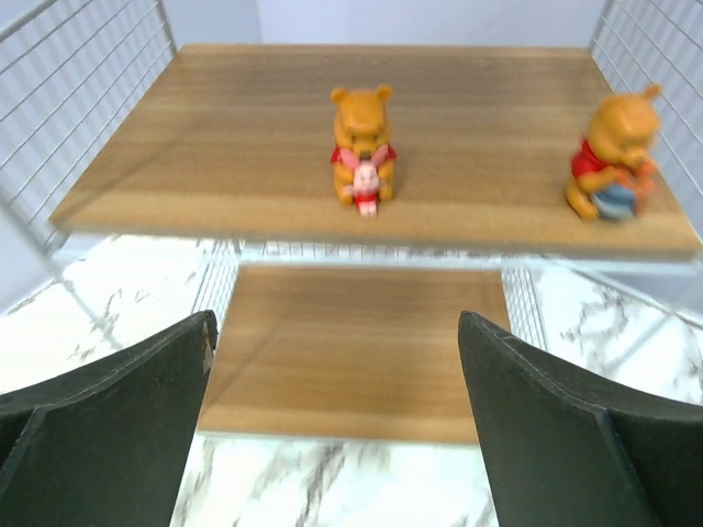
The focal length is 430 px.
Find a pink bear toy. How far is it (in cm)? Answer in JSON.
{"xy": [367, 183], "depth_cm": 18.5}
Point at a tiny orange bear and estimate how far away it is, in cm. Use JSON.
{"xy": [609, 186], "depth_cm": 17.3}
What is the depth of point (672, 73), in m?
0.211
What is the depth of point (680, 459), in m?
0.050
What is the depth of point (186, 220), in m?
0.196
